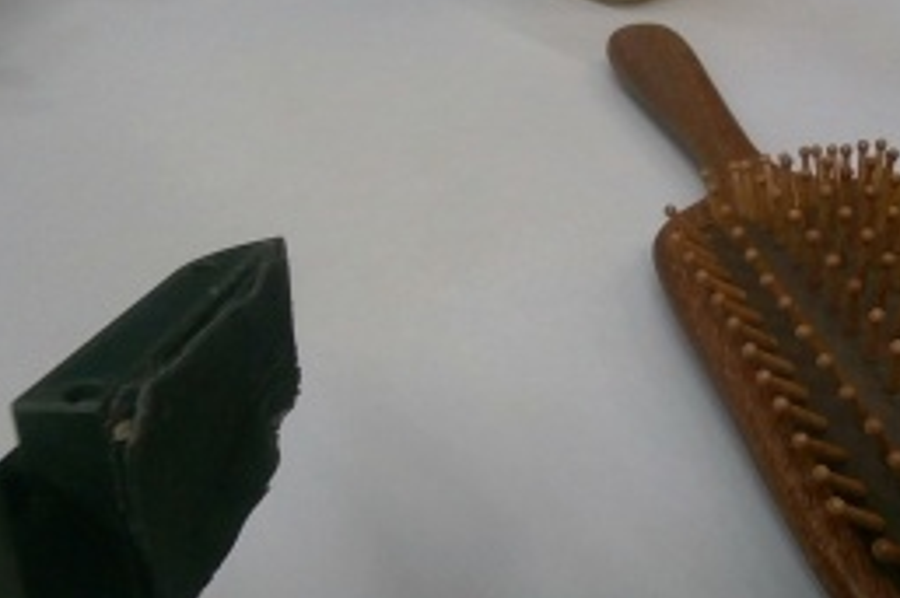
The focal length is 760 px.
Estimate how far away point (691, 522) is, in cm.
15.9
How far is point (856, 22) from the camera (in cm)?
33.5
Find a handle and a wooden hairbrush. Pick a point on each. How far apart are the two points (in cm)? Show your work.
Handle: pixel (656, 64), depth ≈ 27.5 cm
Wooden hairbrush: pixel (807, 260), depth ≈ 18.2 cm
Offset across the image ≈ 7.1 cm
Depth offset = 27.5 - 18.2 = 9.3 cm
Straight-line distance = √(offset across the image² + depth offset²) = √(7.1² + 9.3²) = 11.7 cm
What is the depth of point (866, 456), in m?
0.145
